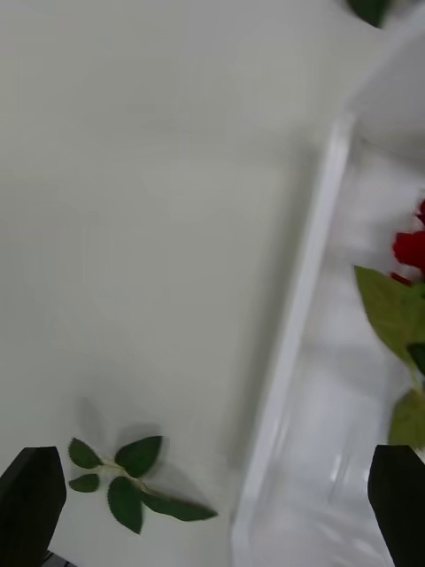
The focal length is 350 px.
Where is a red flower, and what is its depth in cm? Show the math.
Pixel: (412, 249)
Opposite edges: (409, 233), (409, 265)
Size in the image = 265 - 233 = 32 px
Actual size ≈ 2.2 cm
Depth = focal length · actual size / size in the image = 350 · 2.2 / 32 = 24.1 cm
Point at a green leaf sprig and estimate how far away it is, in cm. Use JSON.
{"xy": [127, 497], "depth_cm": 34.1}
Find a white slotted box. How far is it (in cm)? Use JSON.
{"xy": [328, 394], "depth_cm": 27.3}
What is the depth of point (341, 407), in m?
0.270
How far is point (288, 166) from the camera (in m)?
0.280
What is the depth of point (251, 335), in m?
0.298
